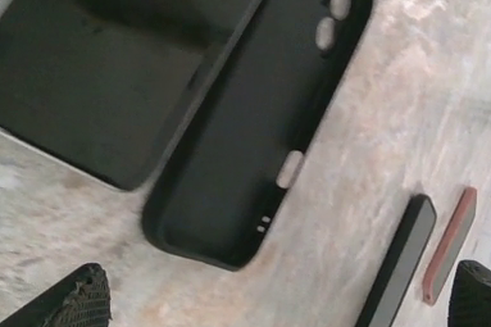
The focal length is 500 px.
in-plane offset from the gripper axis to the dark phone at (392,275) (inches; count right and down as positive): 3.8, 9.3
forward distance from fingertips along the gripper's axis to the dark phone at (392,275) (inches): 9.5
